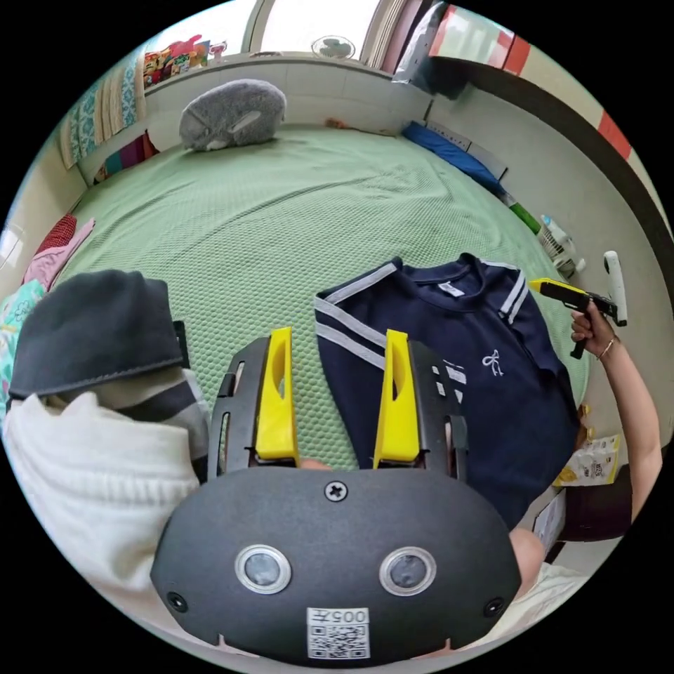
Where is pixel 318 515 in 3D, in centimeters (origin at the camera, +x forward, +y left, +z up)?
(3.9, 0.6, -4.6)

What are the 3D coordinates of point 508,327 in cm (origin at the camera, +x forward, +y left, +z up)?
(30.4, -33.1, 2.6)

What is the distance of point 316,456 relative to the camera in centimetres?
18.8

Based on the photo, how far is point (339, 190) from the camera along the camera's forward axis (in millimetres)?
398

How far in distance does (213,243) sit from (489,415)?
52.6 cm

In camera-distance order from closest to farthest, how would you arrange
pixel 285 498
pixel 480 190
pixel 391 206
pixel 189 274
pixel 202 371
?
pixel 285 498 → pixel 202 371 → pixel 189 274 → pixel 391 206 → pixel 480 190

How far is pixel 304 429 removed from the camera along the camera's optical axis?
0.651ft

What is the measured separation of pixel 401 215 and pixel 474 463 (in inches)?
19.48

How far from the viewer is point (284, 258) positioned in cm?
27.6

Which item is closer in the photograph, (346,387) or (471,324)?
(346,387)

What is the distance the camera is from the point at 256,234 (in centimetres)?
28.6

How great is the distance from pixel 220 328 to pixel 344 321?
0.506ft

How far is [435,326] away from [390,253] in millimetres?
150

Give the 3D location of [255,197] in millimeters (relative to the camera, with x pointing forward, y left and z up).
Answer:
(333, 182, 307)

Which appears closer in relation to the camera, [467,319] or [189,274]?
[189,274]

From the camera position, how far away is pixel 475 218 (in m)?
0.484

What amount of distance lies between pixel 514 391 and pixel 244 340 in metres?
0.438

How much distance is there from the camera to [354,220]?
1.127 feet

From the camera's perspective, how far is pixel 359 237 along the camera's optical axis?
32.2 cm

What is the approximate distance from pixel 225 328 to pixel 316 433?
0.165 m

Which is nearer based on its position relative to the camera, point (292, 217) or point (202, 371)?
point (202, 371)

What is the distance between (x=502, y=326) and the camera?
0.301 meters

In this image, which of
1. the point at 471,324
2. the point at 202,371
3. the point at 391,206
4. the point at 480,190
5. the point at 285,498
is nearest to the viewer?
the point at 285,498
